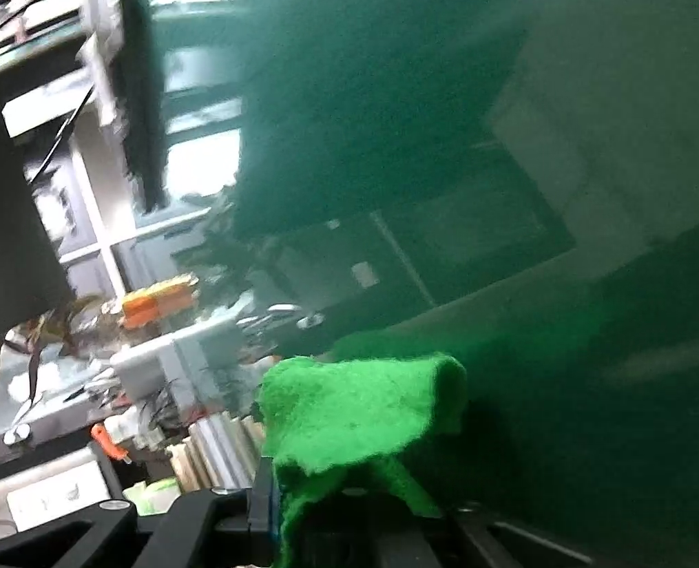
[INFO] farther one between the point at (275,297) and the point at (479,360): The point at (275,297).
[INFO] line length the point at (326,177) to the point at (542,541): 106 millimetres.
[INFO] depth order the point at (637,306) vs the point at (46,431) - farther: The point at (46,431).
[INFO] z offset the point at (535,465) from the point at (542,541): 26 millimetres.
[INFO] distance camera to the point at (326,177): 142 millimetres.
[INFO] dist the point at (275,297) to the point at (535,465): 140 millimetres.
